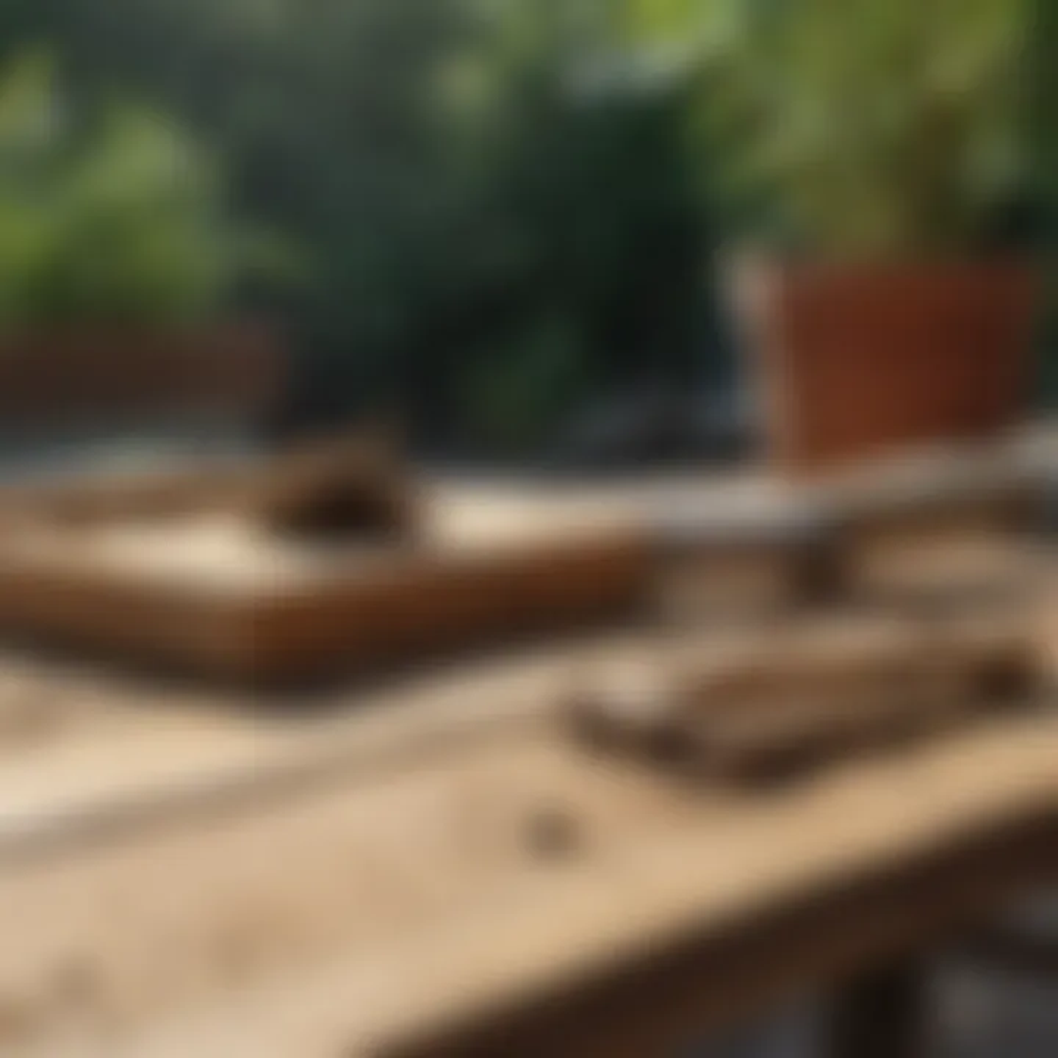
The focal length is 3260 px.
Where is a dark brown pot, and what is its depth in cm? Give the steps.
Pixel: (885, 356)
Edge pixels: (758, 371), (1029, 338)
Apparent size = √((1029 − 758)² + (371 − 338)²) = 273 px
True size ≈ 18.5 cm
Depth = focal length × true size ÷ apparent size = 3260 × 18.5 ÷ 273 = 220.9 cm
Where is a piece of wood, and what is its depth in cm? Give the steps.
Pixel: (813, 694)
Edge pixels: (579, 729), (1038, 659)
Apparent size = √((1038 − 579)² + (729 − 659)²) = 464 px
True size ≈ 21.4 cm
Depth = focal length × true size ÷ apparent size = 3260 × 21.4 ÷ 464 = 150.4 cm
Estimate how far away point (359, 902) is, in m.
1.30
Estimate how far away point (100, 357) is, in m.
2.09
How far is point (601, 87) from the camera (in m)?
2.47
